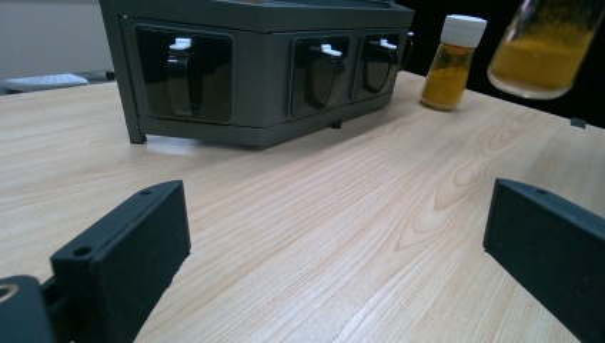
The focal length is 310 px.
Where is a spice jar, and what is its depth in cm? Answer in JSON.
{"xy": [463, 30], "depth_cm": 46.6}
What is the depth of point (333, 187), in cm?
30.0
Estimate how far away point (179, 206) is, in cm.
8.7
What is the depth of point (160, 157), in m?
0.32
